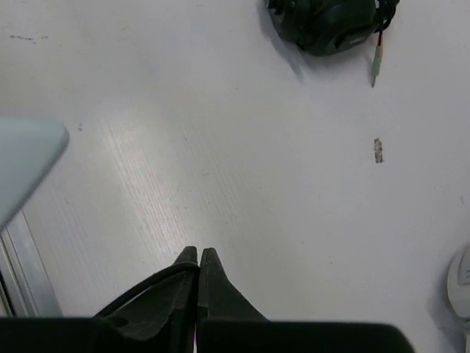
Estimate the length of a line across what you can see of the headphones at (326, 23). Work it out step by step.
Real size ≈ 14.2 cm
Opposite edges: (274, 23), (390, 23)
Apparent size = 390 - 274 = 116 px
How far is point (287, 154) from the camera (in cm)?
40.7
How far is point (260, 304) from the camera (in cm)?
36.4
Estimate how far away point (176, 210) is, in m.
0.376
